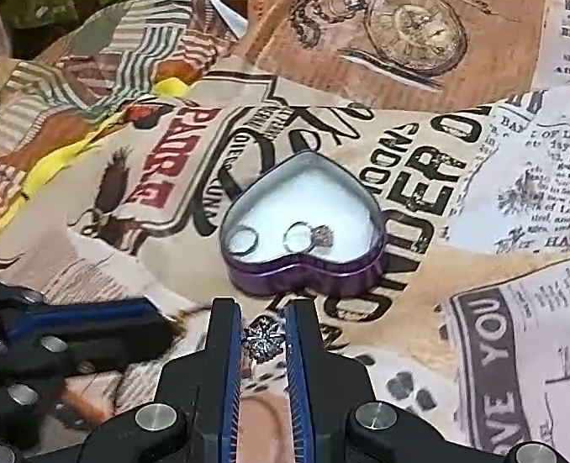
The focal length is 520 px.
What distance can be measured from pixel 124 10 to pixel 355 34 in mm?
761

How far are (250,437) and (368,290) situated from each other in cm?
12.9

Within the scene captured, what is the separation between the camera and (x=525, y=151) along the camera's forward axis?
0.368 meters

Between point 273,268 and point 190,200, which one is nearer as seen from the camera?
point 273,268

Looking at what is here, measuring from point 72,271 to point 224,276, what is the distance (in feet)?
0.349

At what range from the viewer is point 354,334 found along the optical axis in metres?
0.276

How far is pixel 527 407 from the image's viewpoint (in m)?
0.214

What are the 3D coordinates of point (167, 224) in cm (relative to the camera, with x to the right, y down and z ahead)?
(-8.3, -0.4, 36.5)

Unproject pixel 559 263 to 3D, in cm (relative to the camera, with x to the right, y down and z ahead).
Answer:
(15.5, 2.0, 26.4)

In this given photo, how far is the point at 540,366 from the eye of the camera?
8.92 inches

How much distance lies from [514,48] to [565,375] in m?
0.484

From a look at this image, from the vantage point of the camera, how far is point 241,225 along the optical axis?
0.332 metres

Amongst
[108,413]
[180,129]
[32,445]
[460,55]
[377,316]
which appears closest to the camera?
[32,445]

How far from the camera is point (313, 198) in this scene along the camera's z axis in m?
0.335

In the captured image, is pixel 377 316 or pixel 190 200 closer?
pixel 377 316

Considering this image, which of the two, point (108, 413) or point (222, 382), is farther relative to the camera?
point (108, 413)

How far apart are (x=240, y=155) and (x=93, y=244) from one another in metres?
0.130

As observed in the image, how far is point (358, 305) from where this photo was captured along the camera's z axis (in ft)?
0.998

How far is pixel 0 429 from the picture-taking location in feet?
0.373

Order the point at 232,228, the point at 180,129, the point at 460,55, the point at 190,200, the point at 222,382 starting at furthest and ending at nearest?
the point at 460,55, the point at 180,129, the point at 190,200, the point at 232,228, the point at 222,382

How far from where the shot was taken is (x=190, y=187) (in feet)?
1.268

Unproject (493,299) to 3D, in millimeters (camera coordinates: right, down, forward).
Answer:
(109, 37, 256)

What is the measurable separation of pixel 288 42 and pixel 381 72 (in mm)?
116
